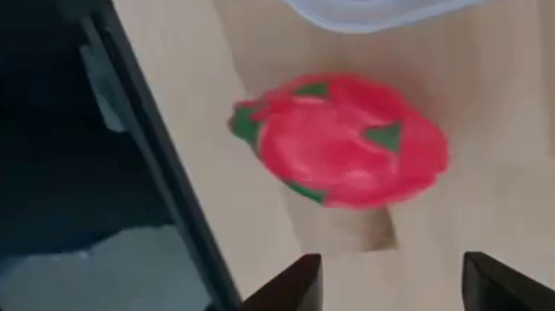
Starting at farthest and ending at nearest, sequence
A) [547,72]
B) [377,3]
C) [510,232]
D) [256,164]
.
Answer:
[256,164] → [510,232] → [547,72] → [377,3]

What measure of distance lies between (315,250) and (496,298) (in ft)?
0.469

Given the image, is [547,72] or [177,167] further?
[177,167]

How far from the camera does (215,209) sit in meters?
0.230

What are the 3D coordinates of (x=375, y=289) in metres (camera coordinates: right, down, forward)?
(0.048, 0.065, 0.214)

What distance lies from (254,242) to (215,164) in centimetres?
4.3

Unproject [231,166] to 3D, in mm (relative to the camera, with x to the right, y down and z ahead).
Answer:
(-20, 5, 217)

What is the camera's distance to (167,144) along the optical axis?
226 mm

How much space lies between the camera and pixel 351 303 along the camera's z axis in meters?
0.222

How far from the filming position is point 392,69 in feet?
0.568

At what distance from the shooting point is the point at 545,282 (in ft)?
0.592

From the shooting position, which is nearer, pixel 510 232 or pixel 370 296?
pixel 510 232

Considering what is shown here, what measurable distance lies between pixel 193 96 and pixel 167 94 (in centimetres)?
1.2

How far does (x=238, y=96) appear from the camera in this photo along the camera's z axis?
20.2 centimetres

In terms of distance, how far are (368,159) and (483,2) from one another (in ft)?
0.225

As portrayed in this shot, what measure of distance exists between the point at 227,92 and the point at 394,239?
0.319 ft

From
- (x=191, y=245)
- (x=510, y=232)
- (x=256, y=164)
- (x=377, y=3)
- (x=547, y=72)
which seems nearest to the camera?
(x=377, y=3)

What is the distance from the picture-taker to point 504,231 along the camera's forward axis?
179 millimetres

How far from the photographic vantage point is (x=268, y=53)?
0.190m

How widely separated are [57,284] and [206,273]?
1.513m

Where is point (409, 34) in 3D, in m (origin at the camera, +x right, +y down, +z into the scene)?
(0.049, -0.044, 0.166)

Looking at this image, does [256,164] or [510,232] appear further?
[256,164]

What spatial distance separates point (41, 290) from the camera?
5.275 ft
